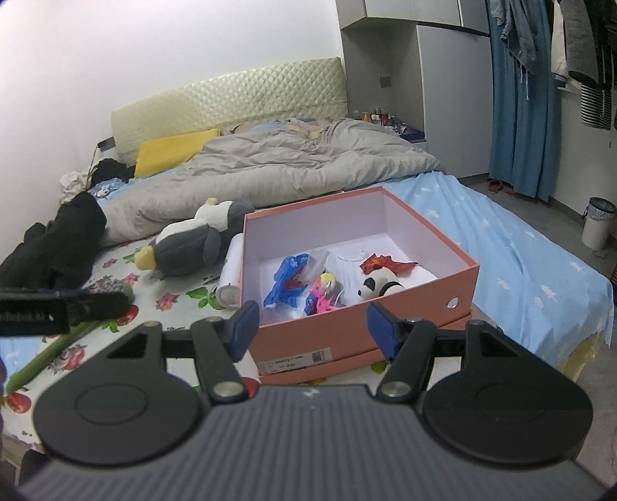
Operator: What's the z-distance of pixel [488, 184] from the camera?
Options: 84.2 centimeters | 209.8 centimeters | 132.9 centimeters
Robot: 209.8 centimeters
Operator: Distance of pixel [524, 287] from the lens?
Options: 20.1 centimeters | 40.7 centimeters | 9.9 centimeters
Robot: 40.7 centimeters
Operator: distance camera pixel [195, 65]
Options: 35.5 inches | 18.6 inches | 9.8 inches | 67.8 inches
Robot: 67.8 inches
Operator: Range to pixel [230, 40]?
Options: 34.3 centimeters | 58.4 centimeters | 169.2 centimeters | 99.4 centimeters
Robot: 169.2 centimeters
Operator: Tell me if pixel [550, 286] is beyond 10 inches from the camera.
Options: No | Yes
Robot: Yes
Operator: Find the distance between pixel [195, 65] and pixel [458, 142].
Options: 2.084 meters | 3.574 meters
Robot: 2.084 meters
